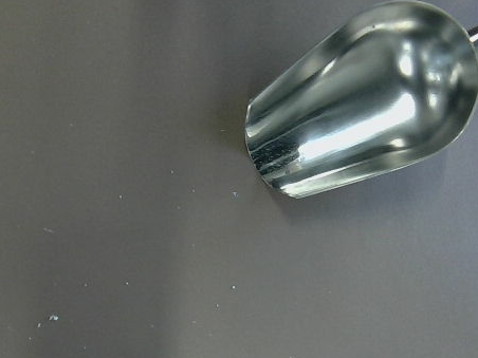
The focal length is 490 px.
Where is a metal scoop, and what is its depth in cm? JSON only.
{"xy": [367, 99], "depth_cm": 31.1}
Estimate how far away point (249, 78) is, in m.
0.331
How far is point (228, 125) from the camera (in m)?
0.330
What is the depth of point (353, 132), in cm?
31.3
